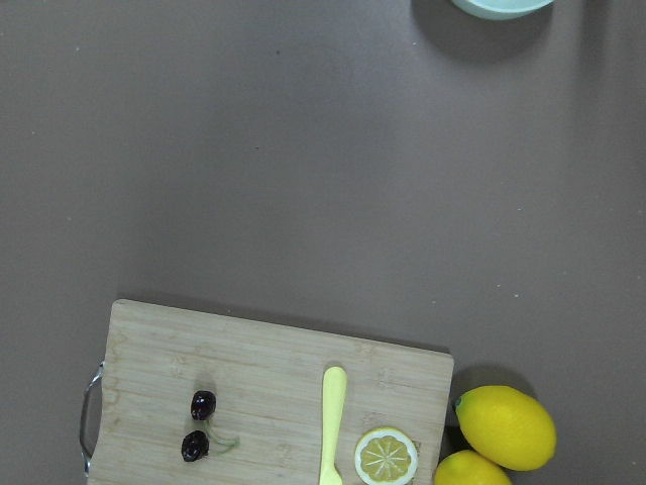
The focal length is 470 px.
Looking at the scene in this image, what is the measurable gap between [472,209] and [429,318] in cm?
11.3

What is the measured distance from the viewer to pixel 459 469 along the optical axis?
0.409 metres

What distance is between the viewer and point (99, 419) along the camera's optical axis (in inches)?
18.24

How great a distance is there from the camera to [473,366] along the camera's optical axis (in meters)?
0.452

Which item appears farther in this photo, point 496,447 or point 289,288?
point 289,288

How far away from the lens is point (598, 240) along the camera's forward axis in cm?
44.7

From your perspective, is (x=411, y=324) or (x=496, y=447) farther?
(x=411, y=324)

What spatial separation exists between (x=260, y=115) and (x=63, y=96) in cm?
19.8

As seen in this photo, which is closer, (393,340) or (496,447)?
(496,447)

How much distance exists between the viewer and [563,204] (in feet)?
1.468

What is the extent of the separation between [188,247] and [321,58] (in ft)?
0.740

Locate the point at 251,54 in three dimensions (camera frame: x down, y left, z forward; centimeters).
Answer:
(-18.2, 7.1, 45.6)

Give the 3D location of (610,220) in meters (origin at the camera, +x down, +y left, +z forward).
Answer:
(-0.019, -0.274, 0.446)

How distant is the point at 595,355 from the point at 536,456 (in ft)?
0.396

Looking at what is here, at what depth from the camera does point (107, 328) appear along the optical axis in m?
0.463

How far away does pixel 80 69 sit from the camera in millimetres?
461

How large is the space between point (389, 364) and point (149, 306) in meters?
0.235

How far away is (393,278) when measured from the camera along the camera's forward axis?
454 mm

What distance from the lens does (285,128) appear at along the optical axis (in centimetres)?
45.5

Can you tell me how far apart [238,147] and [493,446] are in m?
0.356

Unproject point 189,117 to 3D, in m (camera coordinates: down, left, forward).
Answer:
(-0.121, 0.132, 0.458)
